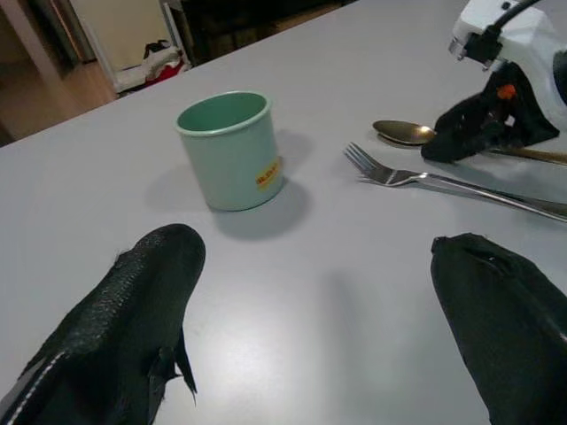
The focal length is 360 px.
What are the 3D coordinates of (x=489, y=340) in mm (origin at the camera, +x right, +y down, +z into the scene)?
(43, 27, 75)

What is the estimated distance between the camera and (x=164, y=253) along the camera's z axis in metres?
0.077

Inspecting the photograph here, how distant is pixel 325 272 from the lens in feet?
0.782

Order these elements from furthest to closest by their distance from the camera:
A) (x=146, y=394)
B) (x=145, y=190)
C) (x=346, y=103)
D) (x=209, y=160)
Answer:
1. (x=346, y=103)
2. (x=145, y=190)
3. (x=209, y=160)
4. (x=146, y=394)

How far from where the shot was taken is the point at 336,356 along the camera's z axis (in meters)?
0.194

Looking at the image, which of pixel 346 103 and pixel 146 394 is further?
pixel 346 103

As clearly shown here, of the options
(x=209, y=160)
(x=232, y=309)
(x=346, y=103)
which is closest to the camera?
(x=232, y=309)

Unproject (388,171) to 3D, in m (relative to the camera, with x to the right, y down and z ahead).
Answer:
(0.088, -0.036, 0.309)

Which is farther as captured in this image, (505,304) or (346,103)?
(346,103)

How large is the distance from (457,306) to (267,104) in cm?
22.8

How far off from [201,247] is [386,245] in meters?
0.175

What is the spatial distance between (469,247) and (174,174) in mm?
324

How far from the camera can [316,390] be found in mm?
182

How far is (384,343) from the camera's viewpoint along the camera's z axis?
0.194 meters

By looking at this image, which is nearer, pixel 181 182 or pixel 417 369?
pixel 417 369

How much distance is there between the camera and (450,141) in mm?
290

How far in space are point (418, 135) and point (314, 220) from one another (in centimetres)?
14.5

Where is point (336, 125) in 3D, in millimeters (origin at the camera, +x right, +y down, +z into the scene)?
(55, -96, 392)

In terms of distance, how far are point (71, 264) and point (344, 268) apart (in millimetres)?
213

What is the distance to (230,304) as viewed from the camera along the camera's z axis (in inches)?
9.10

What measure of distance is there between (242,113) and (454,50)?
0.568 feet

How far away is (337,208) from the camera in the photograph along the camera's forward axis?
0.941 ft

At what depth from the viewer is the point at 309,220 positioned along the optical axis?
28.1 cm
